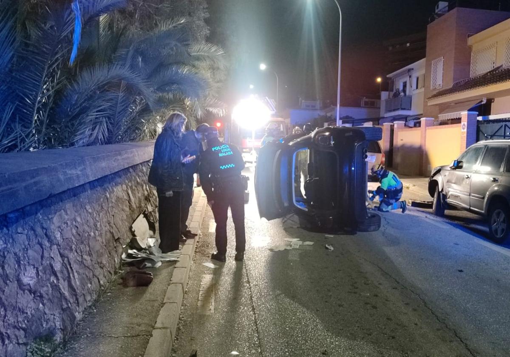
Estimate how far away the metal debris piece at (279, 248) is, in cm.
685.9
